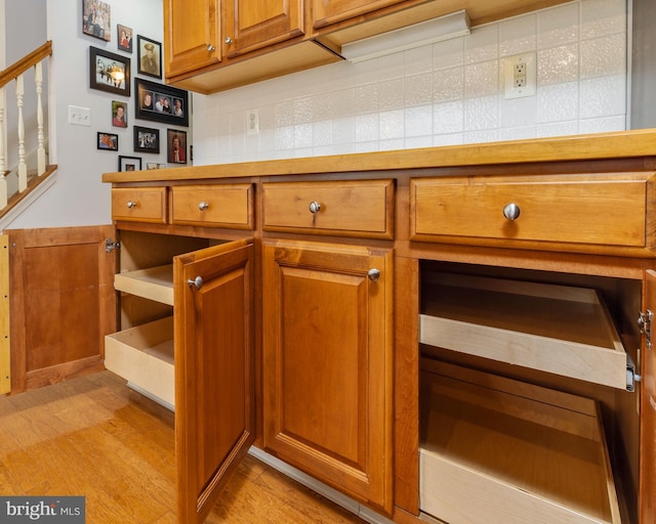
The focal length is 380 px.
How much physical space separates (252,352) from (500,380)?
0.84 m

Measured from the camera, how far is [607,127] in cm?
113

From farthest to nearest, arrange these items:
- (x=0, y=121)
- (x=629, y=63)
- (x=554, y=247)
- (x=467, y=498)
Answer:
(x=0, y=121) → (x=629, y=63) → (x=467, y=498) → (x=554, y=247)

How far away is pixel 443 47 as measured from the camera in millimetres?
1353

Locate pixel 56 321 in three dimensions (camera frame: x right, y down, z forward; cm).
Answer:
(-119, 26, 168)

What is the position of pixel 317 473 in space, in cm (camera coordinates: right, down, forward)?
(-3, 58, 105)

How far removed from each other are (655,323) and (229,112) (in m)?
1.93

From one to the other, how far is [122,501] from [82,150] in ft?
7.18

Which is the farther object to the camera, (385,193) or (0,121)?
(0,121)

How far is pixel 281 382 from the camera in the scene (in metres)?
1.10

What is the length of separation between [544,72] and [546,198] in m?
0.74

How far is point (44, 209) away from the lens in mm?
2297

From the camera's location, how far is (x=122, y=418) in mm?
1629

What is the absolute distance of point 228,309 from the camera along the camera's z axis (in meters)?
1.03

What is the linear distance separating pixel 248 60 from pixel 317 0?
406 mm

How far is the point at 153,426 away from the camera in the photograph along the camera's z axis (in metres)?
1.57

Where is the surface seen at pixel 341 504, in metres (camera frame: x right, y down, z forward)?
(0.04, 0.73, 1.16)

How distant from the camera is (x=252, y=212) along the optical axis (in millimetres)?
1152

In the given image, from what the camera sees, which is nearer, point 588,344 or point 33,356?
point 588,344

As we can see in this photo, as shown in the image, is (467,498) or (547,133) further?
(547,133)

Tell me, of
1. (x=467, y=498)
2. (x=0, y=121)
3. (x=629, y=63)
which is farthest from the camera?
(x=0, y=121)

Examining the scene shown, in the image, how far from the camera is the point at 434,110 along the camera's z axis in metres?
1.39

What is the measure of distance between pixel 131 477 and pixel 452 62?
5.86 feet
